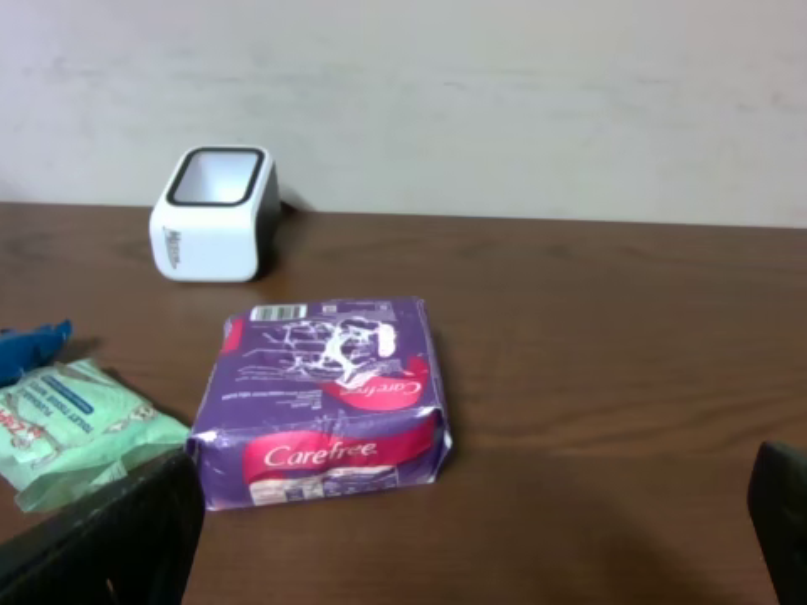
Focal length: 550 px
Q1. Suppose a camera move to centre the pale green packet at (61, 429) is too large. Which side of centre will the pale green packet at (61, 429) end up on, left or right?
[1] left
[2] right
A1. 2

Q2. Swinging the camera right or left: which one points it more at the pale green packet at (61, 429)?
[1] right
[2] left
A2. 2

